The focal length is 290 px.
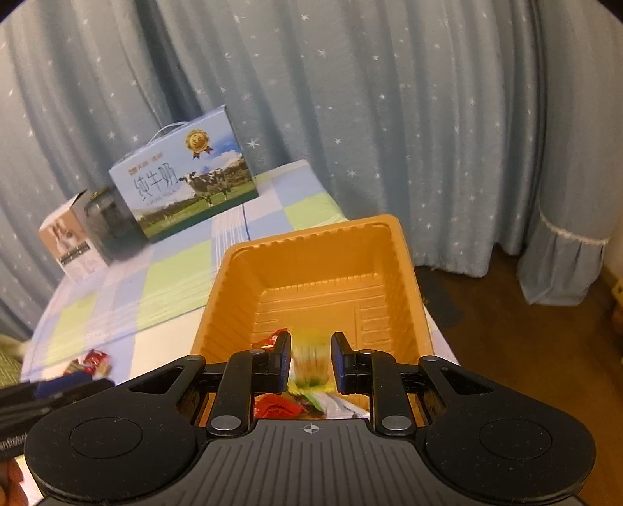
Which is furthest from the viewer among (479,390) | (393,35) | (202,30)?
(393,35)

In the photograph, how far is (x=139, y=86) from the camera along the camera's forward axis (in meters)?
0.498

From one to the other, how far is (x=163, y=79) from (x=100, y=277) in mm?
513

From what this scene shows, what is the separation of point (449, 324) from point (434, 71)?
94.4 centimetres

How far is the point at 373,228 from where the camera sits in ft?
1.074

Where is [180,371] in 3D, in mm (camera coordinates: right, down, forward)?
(-41, 32, 82)

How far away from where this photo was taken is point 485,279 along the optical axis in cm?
118.0

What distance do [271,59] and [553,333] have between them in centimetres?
139.8

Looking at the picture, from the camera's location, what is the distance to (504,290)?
3.631 ft

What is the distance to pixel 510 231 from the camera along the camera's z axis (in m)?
1.121

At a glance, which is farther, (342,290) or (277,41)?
(277,41)

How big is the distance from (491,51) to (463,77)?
0.464 feet

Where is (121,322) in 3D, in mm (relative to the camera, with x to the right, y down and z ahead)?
(-329, 91, 421)

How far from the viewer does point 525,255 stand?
3.421 ft

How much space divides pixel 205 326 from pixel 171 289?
0.212 meters

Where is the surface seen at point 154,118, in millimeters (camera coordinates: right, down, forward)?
(-376, -362, 559)

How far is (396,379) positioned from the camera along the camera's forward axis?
76 millimetres

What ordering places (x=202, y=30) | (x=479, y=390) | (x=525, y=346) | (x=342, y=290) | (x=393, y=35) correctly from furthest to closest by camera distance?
(x=525, y=346) > (x=393, y=35) > (x=202, y=30) > (x=342, y=290) > (x=479, y=390)

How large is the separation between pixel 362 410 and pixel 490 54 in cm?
97.7

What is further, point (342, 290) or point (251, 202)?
point (251, 202)

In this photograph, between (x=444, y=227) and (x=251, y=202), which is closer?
(x=251, y=202)

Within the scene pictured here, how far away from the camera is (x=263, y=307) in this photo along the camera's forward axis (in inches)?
14.29

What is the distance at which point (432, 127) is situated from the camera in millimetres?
836
